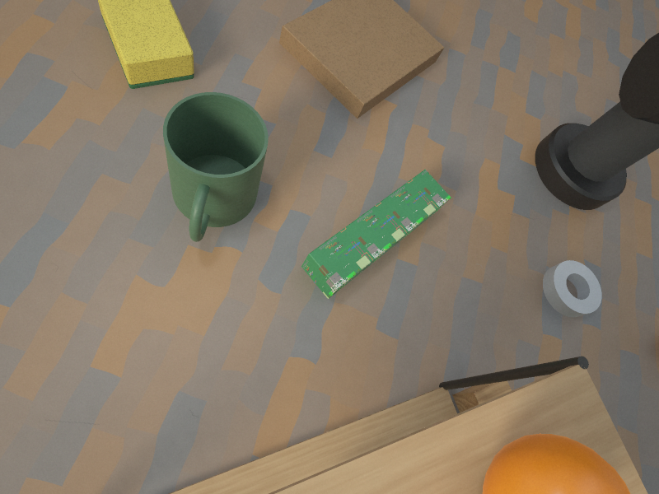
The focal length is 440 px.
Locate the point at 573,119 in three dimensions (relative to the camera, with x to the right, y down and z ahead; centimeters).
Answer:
(36.4, -19.0, 64.9)

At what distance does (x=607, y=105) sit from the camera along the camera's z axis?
2.237ft

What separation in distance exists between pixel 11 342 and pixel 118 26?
0.33 meters

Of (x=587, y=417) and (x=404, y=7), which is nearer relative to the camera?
(x=587, y=417)

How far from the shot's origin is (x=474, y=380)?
38.3 centimetres

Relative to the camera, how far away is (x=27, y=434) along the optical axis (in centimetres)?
34.3

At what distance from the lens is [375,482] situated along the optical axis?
22.0 centimetres

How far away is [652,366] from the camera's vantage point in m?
0.52

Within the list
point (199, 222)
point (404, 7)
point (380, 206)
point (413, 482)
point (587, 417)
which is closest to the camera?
point (413, 482)

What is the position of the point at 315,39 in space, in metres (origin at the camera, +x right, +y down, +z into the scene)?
(-0.018, -0.256, 0.539)

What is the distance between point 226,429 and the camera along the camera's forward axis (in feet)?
1.25

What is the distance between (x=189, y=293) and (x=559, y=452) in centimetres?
32.6

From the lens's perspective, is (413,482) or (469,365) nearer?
(413,482)

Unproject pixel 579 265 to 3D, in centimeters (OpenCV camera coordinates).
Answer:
(30.0, 2.2, 52.3)

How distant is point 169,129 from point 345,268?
20.2 centimetres

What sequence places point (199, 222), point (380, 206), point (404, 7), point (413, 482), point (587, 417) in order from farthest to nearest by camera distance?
point (404, 7) > point (380, 206) > point (199, 222) > point (587, 417) > point (413, 482)

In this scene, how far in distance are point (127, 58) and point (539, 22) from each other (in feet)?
2.10

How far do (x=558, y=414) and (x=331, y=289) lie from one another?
22.1cm

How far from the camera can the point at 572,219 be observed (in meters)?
0.57

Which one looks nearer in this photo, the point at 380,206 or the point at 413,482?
the point at 413,482

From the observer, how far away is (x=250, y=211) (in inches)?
18.18

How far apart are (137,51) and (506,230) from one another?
0.47 meters

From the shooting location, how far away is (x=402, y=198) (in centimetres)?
46.9
